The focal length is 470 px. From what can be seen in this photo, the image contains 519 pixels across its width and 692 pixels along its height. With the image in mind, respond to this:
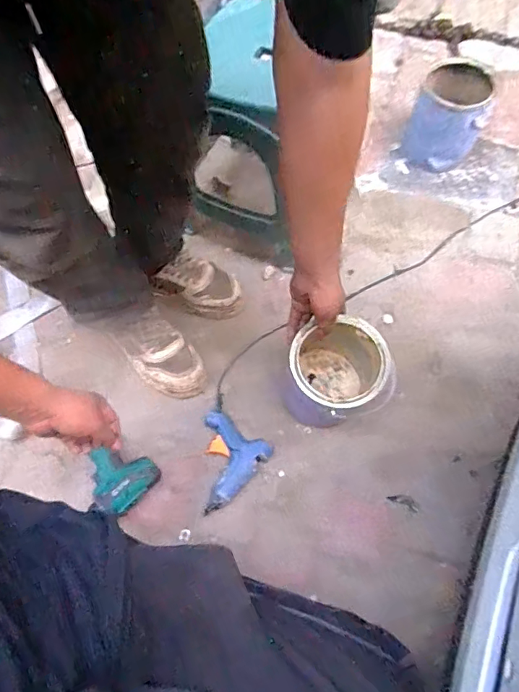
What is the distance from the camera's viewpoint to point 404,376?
936 millimetres

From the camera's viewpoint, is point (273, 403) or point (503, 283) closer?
point (273, 403)

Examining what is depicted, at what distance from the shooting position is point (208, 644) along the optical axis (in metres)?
0.392

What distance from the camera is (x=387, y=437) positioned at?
2.843ft

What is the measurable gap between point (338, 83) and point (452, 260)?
0.621m

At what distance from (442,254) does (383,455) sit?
47.2 cm

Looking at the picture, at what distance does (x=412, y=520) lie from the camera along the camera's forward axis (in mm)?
795

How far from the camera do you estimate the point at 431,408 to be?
0.896 metres

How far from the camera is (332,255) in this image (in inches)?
27.37

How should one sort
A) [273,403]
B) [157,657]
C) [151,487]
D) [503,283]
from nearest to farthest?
[157,657]
[151,487]
[273,403]
[503,283]

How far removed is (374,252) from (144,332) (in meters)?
0.533

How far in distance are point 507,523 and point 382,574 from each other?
1.095 feet

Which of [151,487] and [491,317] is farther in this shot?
[491,317]

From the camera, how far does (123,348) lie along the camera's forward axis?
2.955 feet

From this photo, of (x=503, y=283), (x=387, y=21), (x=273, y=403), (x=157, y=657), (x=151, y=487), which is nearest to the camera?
(x=157, y=657)

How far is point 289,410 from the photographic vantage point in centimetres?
90.3

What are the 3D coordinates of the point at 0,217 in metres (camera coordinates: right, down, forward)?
(-0.289, -0.140, 0.531)

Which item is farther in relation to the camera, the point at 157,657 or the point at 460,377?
the point at 460,377

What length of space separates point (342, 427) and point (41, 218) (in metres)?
0.602

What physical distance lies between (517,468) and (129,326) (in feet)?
2.195

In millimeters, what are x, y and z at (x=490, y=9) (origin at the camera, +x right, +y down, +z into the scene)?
(591, -854, 1405)

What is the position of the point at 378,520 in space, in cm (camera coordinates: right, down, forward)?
(20.8, 30.7, 80.3)

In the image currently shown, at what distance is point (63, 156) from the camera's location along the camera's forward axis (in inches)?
21.62
